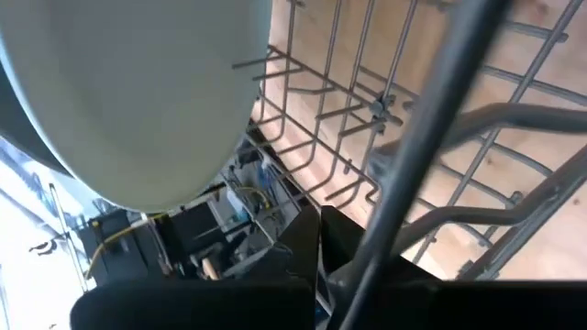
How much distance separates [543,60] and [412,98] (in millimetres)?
85

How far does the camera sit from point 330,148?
339 mm

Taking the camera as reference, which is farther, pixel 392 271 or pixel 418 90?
pixel 418 90

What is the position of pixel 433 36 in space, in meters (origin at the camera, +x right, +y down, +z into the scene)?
(0.094, -0.090, 0.201)

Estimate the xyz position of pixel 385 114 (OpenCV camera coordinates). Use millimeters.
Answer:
(77, -46, 256)

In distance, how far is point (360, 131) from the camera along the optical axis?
0.960 ft

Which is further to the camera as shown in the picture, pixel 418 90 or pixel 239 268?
pixel 239 268

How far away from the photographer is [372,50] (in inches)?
9.65

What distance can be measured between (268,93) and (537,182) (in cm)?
31.5

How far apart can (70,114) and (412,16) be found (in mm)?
227

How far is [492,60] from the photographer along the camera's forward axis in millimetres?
180

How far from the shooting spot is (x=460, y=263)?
25.7 cm

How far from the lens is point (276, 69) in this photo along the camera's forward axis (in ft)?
1.215

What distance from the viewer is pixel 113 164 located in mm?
197

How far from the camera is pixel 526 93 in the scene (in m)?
0.172

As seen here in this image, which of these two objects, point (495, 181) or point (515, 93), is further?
point (495, 181)

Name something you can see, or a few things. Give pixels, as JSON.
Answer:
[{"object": "wire", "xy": [404, 184]}]

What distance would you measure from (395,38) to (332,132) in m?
0.125
